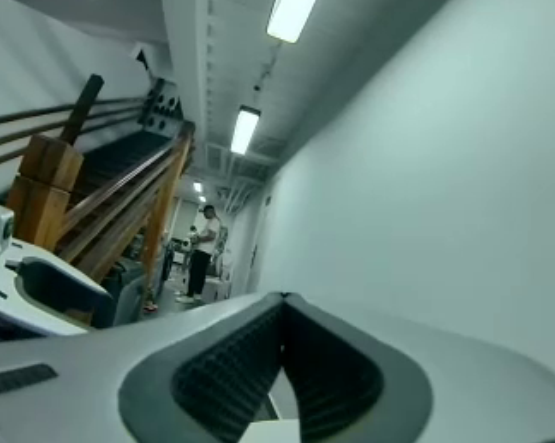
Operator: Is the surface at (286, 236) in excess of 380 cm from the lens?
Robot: nope
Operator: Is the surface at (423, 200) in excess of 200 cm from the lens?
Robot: nope
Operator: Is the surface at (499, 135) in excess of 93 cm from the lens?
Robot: nope
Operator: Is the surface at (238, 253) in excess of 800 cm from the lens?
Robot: nope
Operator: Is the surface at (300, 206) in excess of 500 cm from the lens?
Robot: nope
